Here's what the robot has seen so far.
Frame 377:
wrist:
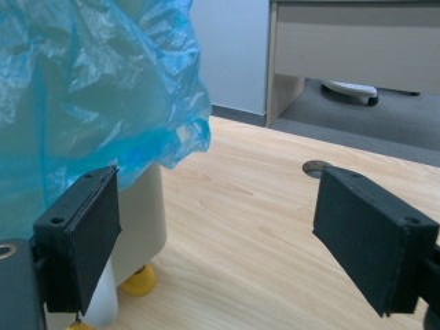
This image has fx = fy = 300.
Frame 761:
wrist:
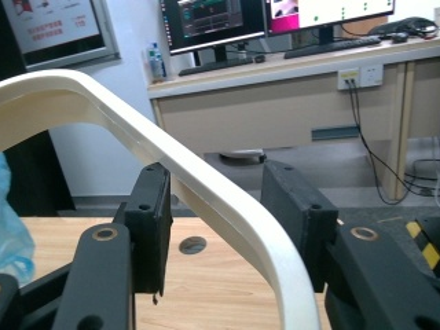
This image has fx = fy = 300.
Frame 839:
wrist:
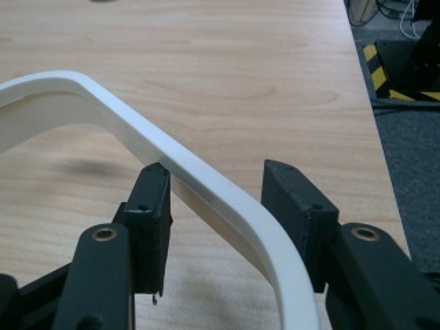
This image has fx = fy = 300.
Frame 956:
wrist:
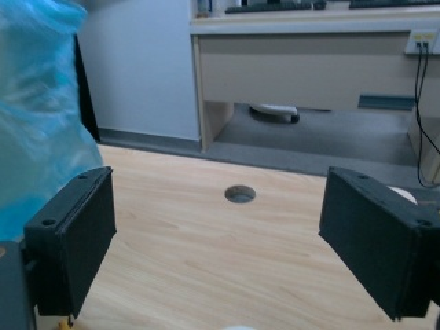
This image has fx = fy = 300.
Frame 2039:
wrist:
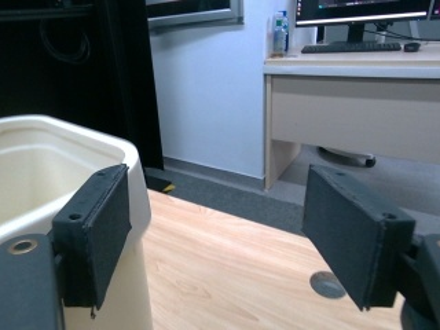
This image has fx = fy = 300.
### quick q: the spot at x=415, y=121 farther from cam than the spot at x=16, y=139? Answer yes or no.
Yes.

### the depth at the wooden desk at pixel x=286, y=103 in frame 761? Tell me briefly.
1456 millimetres from the camera.

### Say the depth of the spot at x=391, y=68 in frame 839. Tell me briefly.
Close to 1175 millimetres.

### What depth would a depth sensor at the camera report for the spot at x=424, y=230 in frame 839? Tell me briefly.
Close to 840 millimetres.

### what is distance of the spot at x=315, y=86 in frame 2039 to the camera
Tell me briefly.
1410 millimetres, roughly.

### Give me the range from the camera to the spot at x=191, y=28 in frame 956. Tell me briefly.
About 1449 millimetres from the camera.

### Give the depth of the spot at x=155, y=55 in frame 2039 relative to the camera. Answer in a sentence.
Its depth is about 1760 millimetres.

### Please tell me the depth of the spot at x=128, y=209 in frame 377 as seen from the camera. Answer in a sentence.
The depth is 218 millimetres.

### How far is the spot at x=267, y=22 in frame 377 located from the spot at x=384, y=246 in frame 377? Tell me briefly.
Approximately 1573 millimetres.

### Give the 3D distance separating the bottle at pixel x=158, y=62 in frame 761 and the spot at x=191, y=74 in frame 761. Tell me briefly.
About 204 millimetres, straight-line.

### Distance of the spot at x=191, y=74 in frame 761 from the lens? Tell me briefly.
Somewhere near 1679 millimetres.

